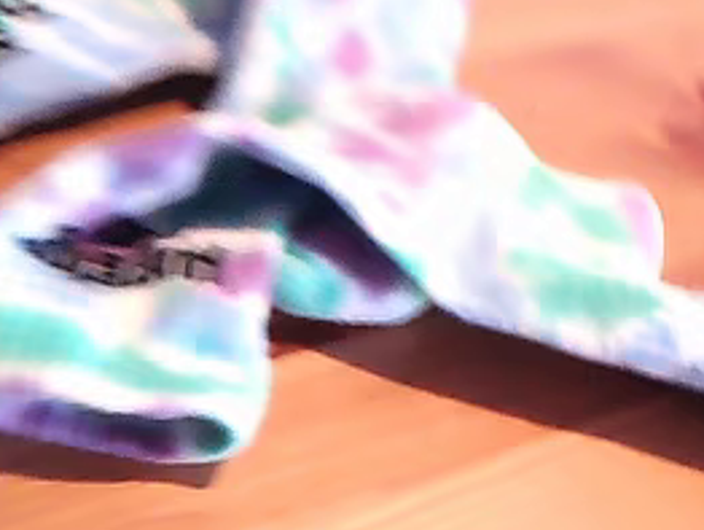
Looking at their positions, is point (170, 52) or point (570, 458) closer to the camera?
point (570, 458)

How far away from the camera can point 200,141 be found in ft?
1.008

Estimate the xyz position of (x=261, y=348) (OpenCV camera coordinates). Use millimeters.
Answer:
(-21, 20, 294)

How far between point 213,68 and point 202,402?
126mm

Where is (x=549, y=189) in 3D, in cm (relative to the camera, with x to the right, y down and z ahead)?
(5.7, -2.2, 35.3)

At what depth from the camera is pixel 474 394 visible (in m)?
0.323

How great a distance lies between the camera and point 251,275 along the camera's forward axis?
0.301 m

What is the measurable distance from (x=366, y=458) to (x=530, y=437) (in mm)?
46

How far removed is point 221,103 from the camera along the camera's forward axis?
0.355 m

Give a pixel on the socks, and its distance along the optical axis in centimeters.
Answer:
(366, 203), 30.9 centimeters

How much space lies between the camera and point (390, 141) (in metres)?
0.361

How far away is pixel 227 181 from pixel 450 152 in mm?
77

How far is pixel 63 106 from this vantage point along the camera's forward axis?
1.115ft

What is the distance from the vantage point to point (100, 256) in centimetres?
30.4

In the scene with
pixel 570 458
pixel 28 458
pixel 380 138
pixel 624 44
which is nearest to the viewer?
pixel 28 458

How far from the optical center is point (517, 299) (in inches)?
12.36

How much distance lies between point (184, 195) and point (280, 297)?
1.33 inches

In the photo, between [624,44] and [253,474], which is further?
[624,44]
